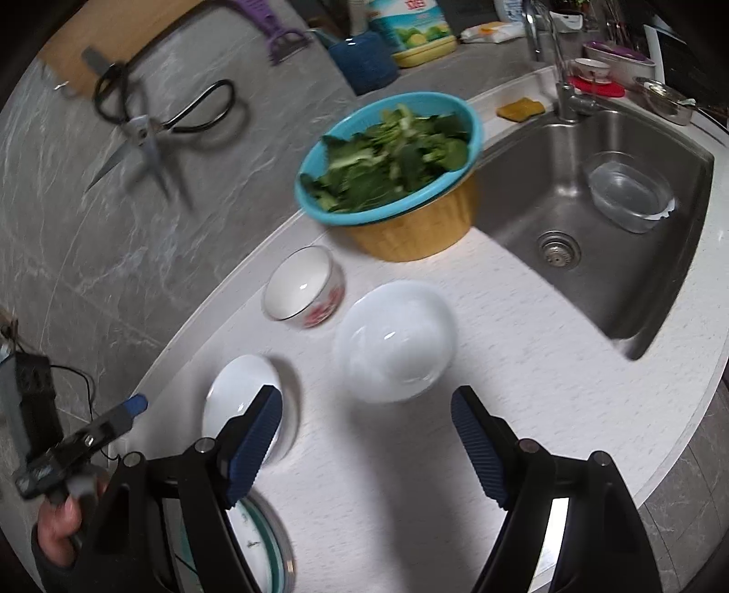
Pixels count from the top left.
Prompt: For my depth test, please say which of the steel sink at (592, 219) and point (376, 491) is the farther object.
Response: steel sink at (592, 219)

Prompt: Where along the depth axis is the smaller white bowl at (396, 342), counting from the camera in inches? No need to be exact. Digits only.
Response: 13

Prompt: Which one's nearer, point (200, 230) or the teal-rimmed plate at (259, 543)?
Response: teal-rimmed plate at (259, 543)

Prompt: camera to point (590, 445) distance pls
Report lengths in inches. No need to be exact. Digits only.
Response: 7

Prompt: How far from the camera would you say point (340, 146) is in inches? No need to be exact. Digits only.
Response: 12

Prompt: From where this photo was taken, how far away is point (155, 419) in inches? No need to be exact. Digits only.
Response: 20

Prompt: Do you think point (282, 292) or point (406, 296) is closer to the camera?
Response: point (406, 296)

